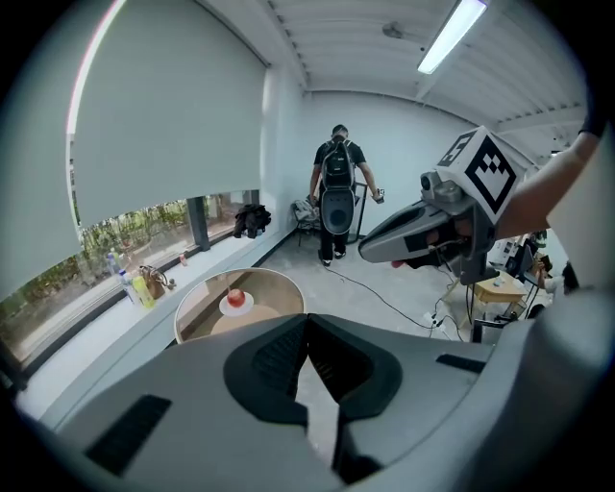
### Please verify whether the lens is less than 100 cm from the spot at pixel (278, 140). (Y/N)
N

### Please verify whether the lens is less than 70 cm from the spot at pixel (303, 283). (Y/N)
N

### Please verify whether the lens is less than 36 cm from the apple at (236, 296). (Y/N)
N

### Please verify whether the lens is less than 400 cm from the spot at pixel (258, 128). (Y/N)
Y

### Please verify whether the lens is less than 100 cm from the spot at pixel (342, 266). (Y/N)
N

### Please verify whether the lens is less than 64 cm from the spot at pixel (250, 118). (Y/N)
N

